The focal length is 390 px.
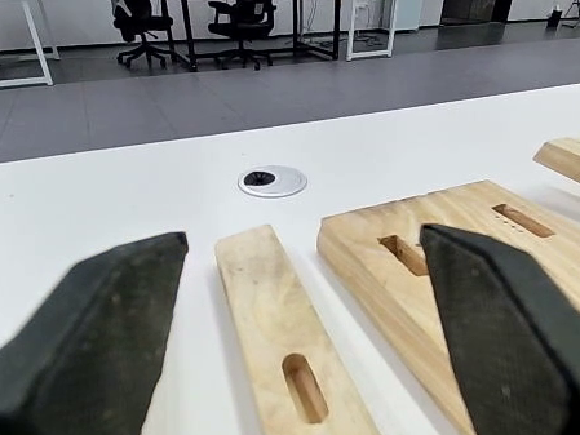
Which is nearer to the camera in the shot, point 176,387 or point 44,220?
point 176,387

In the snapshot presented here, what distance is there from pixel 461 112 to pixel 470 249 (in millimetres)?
512

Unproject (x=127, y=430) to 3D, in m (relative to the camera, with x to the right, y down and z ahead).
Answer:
(-0.029, 0.037, 0.067)

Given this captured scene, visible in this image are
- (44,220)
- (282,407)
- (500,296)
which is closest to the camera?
(500,296)

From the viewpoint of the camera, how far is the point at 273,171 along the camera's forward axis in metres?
0.375

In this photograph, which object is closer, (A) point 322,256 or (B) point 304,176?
(A) point 322,256

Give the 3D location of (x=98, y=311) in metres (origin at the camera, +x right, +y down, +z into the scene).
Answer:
(-0.030, 0.015, 0.060)

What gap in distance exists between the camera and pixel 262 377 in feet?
0.532

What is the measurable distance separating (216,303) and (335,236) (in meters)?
0.081

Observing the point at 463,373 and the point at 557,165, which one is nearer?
the point at 463,373

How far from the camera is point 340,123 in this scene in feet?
1.581

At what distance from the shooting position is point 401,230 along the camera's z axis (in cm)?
24.0

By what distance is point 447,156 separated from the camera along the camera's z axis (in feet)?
1.353

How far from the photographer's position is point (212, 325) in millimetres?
208

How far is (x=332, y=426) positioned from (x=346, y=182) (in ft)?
0.801

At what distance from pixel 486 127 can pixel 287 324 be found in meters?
0.414

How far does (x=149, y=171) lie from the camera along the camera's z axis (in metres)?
0.371

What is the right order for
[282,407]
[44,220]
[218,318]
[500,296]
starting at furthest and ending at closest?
[44,220]
[218,318]
[282,407]
[500,296]

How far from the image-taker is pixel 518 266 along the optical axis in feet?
0.226

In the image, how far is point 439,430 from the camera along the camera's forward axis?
0.536 feet

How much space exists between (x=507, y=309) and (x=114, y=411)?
0.217ft

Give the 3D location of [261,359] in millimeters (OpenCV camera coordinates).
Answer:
(-12, 62, 170)

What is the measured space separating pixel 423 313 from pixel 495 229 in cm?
9.4
